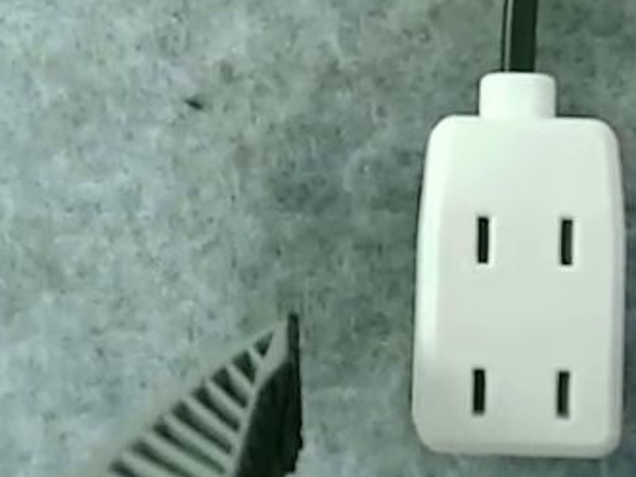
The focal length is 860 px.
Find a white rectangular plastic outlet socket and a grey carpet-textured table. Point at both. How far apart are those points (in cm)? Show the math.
White rectangular plastic outlet socket: at (520, 282), depth ≈ 11.7 cm
Grey carpet-textured table: at (31, 23), depth ≈ 14.7 cm
Gap across the image ≈ 8.8 cm
Depth gap = 14.7 - 11.7 = 3.0 cm
Straight-line distance = √(gap across the image² + depth gap²) = √(8.8² + 3.0²) = 9.3 cm
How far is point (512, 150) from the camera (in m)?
0.12
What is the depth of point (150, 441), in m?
0.10
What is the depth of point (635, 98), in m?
0.14
